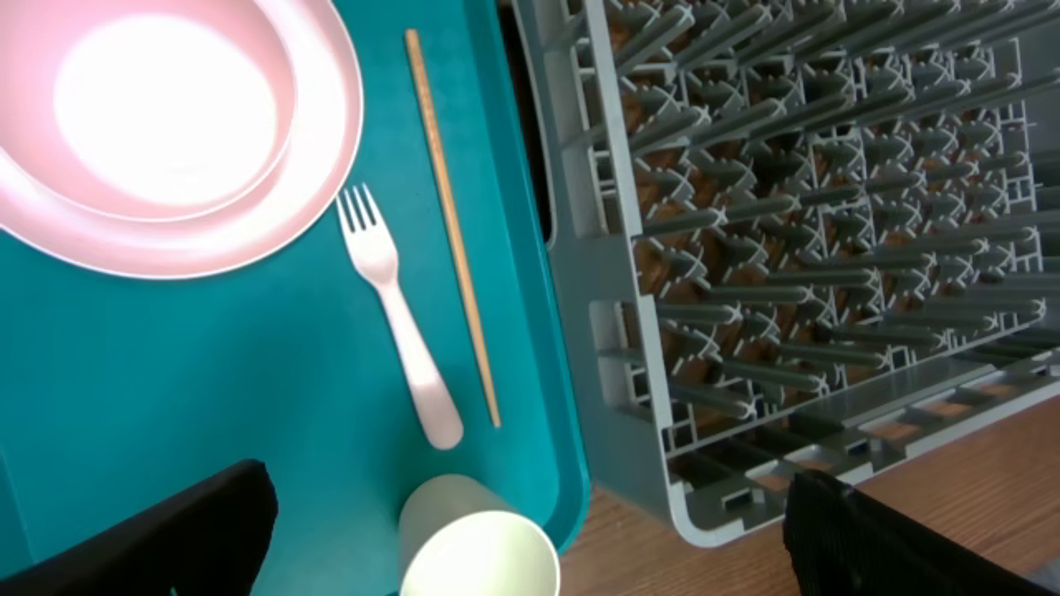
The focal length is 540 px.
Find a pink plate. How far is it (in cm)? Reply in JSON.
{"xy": [178, 249], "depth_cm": 26.8}
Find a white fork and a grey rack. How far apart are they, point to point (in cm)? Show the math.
White fork: pixel (370, 242), depth ≈ 29.9 cm
Grey rack: pixel (779, 176), depth ≈ 38.8 cm
Gap in the image plane ≈ 27.5 cm
Depth gap = 38.8 - 29.9 = 8.9 cm
Total distance = √(gap in the image plane² + depth gap²) = √(27.5² + 8.9²) = 28.9 cm
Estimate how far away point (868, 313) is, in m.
0.420
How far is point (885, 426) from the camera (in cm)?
35.5
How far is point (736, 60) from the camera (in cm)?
37.4
